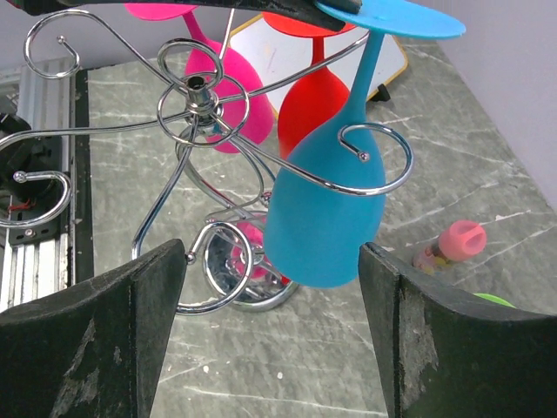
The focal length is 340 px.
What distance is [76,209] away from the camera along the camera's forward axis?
1.756 feet

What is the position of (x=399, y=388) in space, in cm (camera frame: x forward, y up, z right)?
(10.1, -5.4, 3.4)

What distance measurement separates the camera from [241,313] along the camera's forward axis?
18.29 inches

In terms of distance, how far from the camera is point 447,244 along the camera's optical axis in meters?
0.39

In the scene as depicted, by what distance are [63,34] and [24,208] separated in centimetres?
34.8

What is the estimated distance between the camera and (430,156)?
57.9 centimetres

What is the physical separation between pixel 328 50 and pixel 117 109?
1.291 feet

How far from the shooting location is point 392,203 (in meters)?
0.54

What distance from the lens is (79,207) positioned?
53.6 centimetres

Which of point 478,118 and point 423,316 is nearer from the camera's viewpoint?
point 423,316

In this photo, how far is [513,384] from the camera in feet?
0.19

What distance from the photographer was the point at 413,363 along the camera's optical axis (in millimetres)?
90

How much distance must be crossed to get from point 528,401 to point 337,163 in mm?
158

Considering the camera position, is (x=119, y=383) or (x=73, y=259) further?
(x=73, y=259)

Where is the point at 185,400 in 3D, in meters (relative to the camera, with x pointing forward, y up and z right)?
(0.418, -0.238, -0.122)

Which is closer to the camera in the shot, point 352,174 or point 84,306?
point 84,306

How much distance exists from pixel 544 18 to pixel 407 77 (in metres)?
0.22

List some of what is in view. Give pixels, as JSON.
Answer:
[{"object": "blue glass", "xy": [322, 218]}, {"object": "rack", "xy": [196, 96]}]
